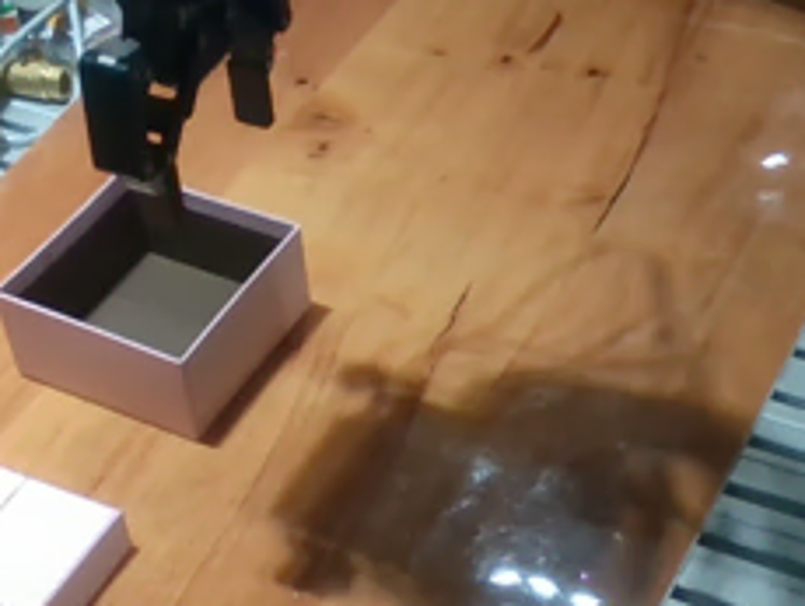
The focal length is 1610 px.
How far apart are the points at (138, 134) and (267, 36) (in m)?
0.127
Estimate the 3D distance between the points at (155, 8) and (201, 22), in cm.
4.3
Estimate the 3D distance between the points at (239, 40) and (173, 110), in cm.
6.2
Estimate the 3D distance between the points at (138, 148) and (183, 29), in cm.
6.2
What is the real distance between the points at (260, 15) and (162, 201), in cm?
12.2
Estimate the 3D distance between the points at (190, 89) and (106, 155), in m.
0.051
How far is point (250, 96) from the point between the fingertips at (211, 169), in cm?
4.7
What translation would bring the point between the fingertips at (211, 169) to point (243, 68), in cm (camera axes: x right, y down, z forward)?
1.7, -5.3, -0.1
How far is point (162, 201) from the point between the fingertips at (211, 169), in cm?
5.6
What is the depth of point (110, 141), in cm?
76.6
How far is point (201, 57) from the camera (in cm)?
76.6
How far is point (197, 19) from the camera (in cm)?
76.9
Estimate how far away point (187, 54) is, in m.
0.762
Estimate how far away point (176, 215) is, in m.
0.807
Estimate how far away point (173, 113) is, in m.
0.769
